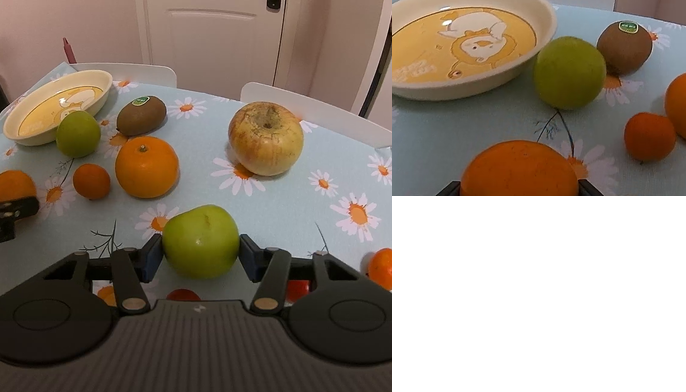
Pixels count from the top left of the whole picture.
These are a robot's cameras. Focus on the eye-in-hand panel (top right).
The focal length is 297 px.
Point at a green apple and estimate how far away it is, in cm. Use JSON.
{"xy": [569, 72], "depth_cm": 19.6}
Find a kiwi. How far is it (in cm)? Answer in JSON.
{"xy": [624, 48], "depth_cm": 23.9}
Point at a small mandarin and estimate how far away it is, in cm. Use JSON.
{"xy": [649, 136], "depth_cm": 17.3}
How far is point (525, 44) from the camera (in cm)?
27.9
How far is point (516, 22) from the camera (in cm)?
30.9
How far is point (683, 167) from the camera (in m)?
0.18
